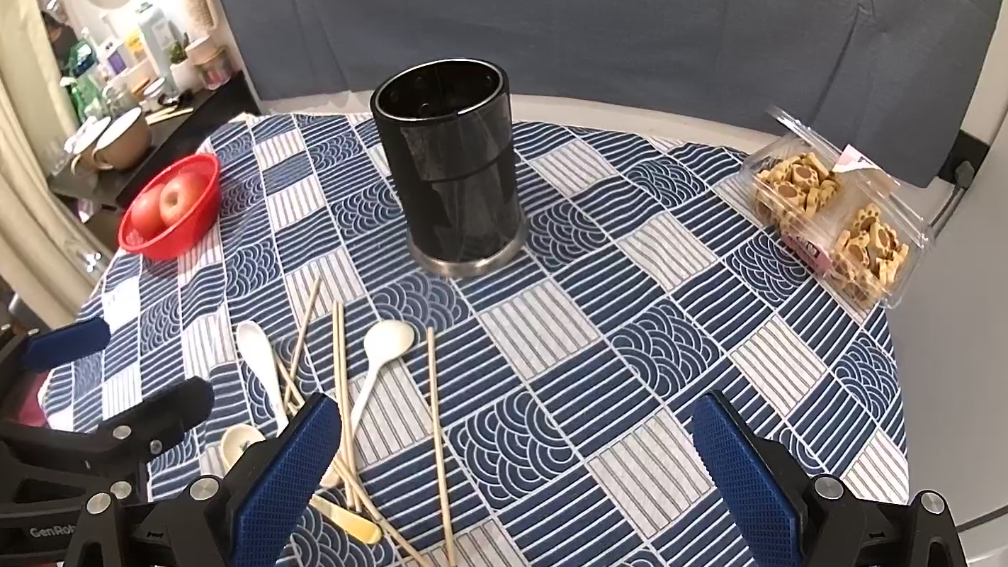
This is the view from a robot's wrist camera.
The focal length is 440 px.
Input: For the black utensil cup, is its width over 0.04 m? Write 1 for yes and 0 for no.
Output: 1
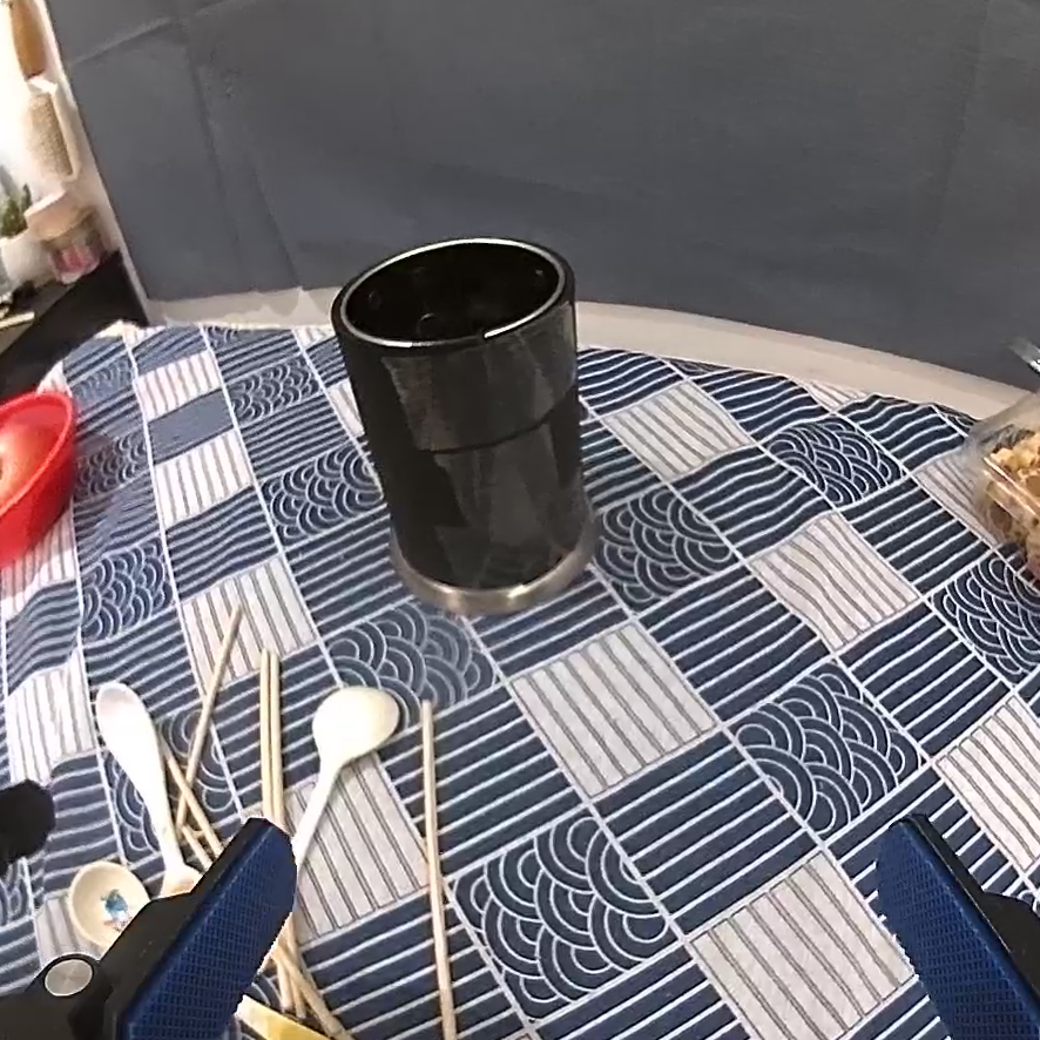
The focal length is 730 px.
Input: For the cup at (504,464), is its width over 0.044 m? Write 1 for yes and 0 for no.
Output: 1
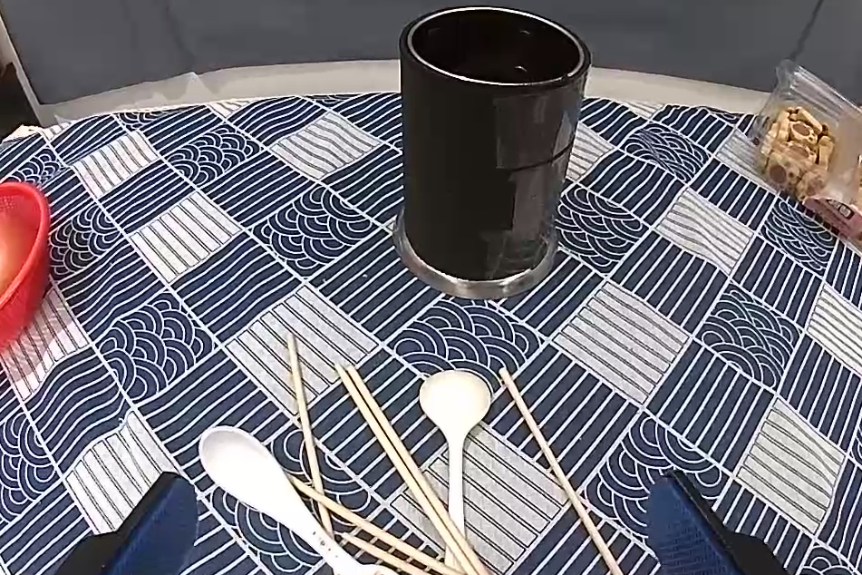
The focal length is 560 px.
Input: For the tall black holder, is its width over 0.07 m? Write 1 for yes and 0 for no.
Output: 1
